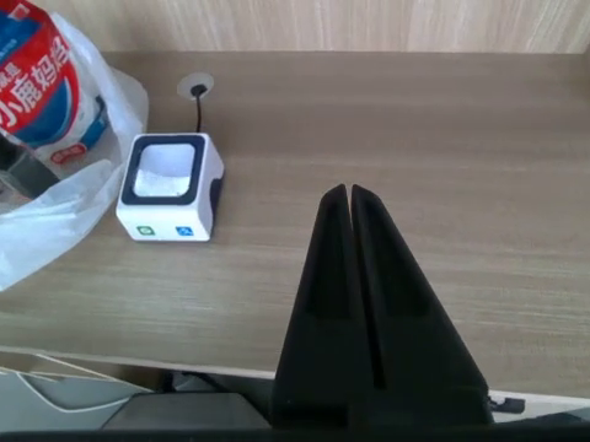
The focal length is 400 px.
[request] Measure point (414, 238) to point (221, 107), straight line. Measure in millimetres. Say it as you would aloud.
[reply] Three hundred sixteen millimetres.
[request] Distance from point (482, 131) to point (546, 214), in millimetres? Say it as you would aloud.
[reply] One hundred thirty millimetres.
[request] Checking: how far is point (435, 151) from my camera right now, in millimetres? Say it as you would aloud.
[reply] Four hundred eighty-two millimetres.
[request] Camera-wise, point (221, 107) or point (546, 214), which is closer?
[reply] Point (546, 214).
